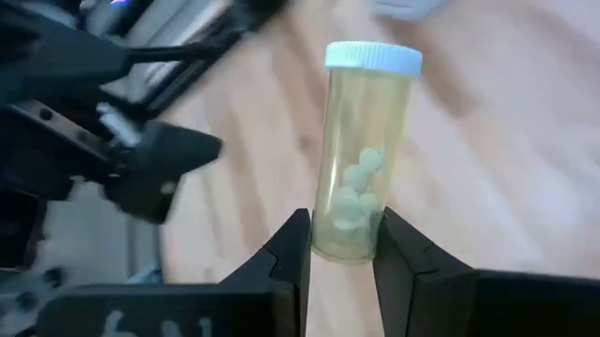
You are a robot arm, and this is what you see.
[request] How long does the white cap @ <349, 54> measure from end to end in centimetres?
[reply] 2.6 cm
